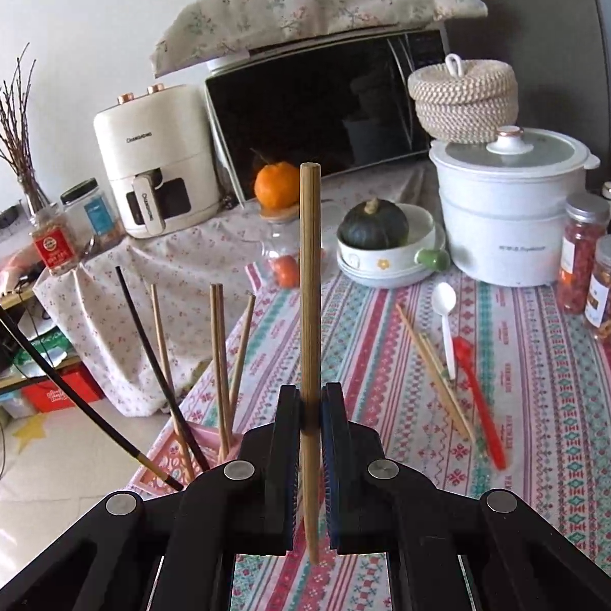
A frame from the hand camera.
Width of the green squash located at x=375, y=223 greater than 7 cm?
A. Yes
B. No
A
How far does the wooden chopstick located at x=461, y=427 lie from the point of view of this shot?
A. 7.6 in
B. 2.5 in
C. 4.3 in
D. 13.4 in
D
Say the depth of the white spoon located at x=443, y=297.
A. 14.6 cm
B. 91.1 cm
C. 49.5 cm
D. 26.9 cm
C
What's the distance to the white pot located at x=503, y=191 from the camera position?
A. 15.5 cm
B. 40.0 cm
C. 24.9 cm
B
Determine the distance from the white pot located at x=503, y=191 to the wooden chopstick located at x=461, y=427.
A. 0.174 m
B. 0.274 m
B
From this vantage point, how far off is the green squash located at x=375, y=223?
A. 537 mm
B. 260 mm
A
